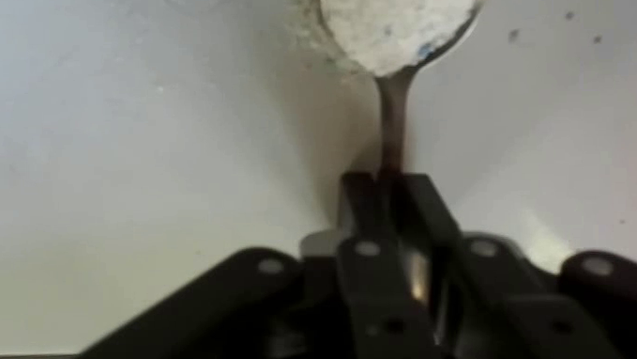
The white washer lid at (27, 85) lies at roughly 14.8 centimeters from the camera.
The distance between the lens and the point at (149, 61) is 15.1 centimeters.
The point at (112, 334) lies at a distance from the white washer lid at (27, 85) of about 7.2 centimeters.
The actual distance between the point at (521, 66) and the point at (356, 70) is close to 4.2 centimeters.
